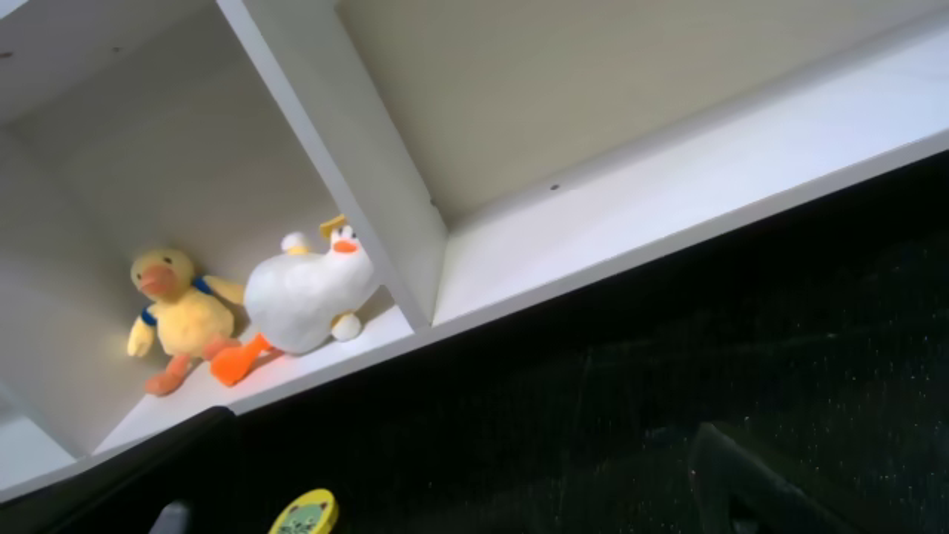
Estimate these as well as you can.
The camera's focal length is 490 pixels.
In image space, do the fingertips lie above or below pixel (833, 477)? above
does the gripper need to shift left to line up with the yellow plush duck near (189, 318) yes
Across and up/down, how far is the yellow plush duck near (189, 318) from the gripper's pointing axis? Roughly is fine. left: 27 cm, down: 17 cm
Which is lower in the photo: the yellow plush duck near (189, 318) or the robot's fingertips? the robot's fingertips
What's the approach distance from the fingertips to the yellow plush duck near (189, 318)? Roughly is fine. 29 cm
